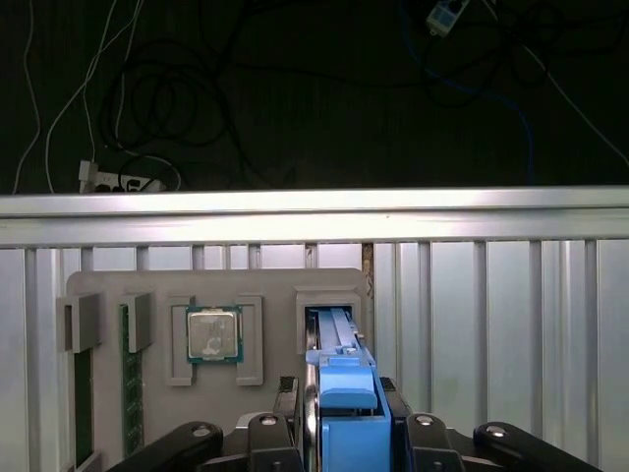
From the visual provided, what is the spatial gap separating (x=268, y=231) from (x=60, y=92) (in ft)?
3.874

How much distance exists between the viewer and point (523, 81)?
1115mm

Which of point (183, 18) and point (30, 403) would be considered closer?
point (30, 403)

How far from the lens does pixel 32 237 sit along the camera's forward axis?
27.4 centimetres

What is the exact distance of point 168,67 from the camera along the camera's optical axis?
1110mm

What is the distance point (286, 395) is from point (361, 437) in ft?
0.096

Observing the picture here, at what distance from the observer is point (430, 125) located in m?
1.111

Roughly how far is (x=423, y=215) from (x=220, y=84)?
99.7 cm

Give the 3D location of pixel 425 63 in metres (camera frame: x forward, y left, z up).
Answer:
(1.109, -0.318, 0.509)

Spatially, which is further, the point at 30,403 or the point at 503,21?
the point at 503,21

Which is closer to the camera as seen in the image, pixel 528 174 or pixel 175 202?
pixel 175 202

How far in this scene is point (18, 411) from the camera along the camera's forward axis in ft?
0.900

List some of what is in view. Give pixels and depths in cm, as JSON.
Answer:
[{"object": "memory stick", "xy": [126, 384], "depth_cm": 24.2}, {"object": "disk", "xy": [346, 388], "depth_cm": 11.6}, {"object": "processor", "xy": [213, 335], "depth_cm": 25.4}, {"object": "rail", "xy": [314, 217], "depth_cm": 27.5}, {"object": "grey fixture tray", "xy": [266, 285], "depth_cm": 26.6}]

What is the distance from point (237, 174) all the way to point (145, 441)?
0.903 m

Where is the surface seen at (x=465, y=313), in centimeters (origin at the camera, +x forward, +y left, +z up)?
(27.5, -10.7, -5.1)

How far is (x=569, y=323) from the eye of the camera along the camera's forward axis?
275 millimetres

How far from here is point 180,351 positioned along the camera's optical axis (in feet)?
0.846

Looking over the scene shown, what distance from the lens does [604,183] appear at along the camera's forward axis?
1127 mm
